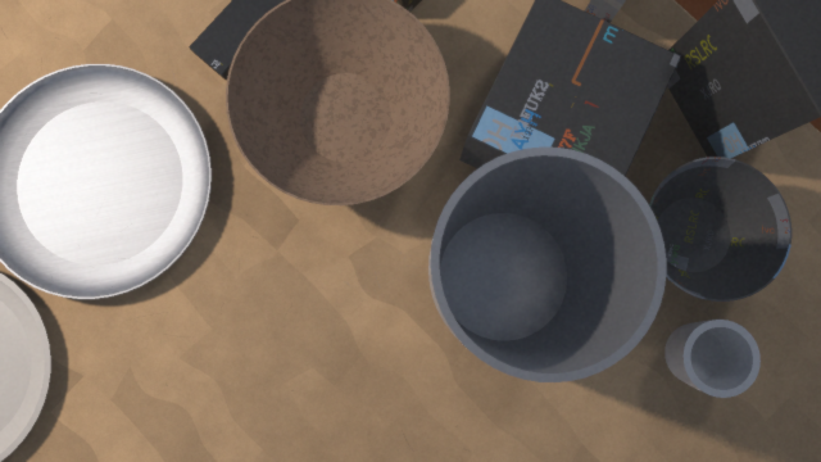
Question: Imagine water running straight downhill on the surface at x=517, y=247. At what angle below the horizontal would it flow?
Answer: Around 0°

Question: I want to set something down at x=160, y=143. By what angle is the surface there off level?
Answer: Around 0°

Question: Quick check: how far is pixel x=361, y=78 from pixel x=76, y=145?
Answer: Around 20cm

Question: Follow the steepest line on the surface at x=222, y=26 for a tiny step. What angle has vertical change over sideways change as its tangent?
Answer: Around 0°

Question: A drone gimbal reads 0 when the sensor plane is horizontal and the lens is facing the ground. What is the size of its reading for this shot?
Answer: Around 6°

